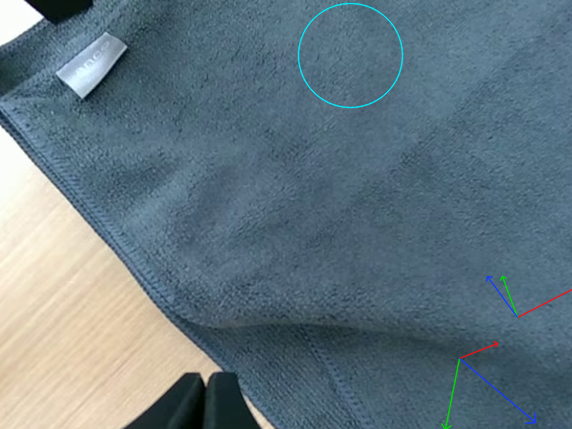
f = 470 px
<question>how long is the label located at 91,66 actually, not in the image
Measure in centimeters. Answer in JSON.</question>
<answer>{"estimate_cm": 3.3}</answer>
